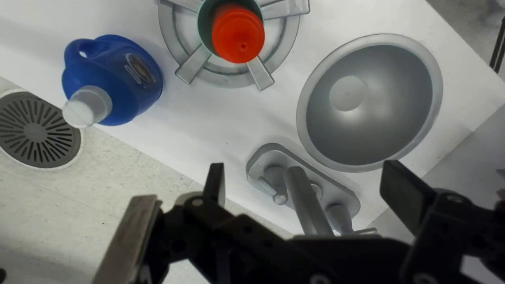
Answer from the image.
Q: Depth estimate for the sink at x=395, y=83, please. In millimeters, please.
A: Estimated at 338 millimeters.
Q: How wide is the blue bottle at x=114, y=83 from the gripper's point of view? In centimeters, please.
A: Around 9 centimeters across.
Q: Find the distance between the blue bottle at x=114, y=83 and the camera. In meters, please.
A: 0.23 meters from the camera.
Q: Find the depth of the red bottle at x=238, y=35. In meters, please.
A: Somewhere near 0.22 meters.
